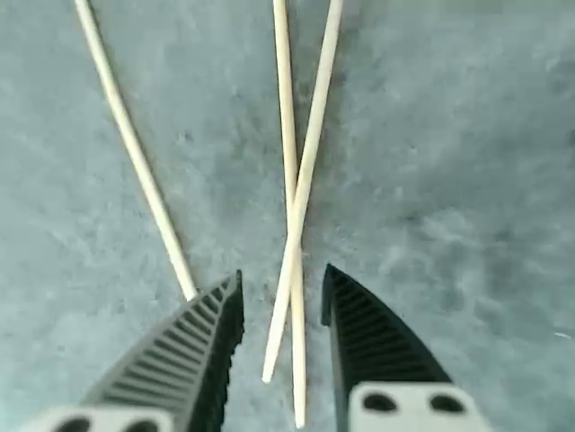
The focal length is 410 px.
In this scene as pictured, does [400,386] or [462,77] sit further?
[462,77]

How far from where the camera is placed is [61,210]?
0.192 m

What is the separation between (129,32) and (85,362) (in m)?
0.157

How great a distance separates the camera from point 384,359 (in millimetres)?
89

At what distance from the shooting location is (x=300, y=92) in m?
0.157

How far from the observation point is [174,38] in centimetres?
16.4

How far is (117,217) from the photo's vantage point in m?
0.187

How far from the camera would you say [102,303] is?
0.646 feet

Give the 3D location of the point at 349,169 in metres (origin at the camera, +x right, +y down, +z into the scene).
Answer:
(0.027, -0.015, 0.155)

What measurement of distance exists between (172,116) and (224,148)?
2.6cm

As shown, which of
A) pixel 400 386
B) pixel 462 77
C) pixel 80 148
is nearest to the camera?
pixel 400 386

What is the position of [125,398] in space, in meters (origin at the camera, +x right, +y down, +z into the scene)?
(-0.030, 0.036, 0.079)

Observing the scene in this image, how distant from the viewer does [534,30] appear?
0.132 metres

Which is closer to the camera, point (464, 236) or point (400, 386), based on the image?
point (400, 386)

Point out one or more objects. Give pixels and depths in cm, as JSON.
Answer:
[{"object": "single chopstick", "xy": [137, 153], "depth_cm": 17.7}]

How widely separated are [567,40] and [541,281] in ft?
0.265

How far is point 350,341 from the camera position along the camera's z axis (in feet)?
0.313

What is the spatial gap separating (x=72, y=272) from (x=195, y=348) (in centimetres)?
13.3
